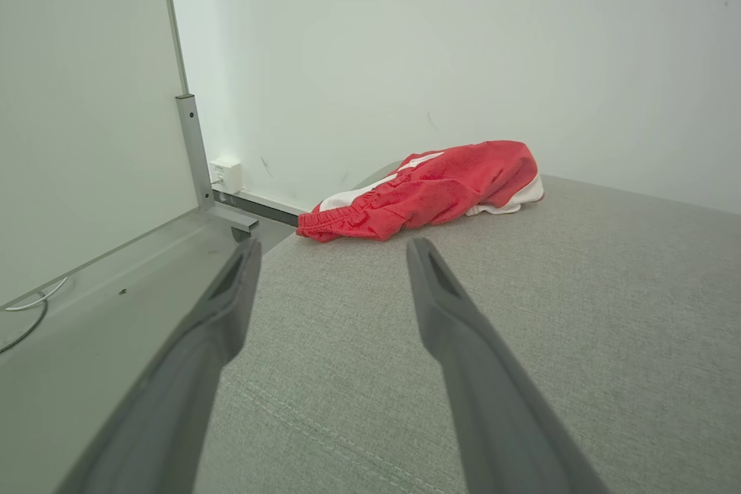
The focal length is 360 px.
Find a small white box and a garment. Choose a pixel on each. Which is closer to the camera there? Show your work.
Small white box: pixel (224, 166), depth ~ 106.3 cm
Garment: pixel (471, 179), depth ~ 38.5 cm
Comparison: 38.5 < 106.3
Answer: garment
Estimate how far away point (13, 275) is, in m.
0.662
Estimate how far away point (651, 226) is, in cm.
37.1
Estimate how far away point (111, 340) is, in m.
0.749
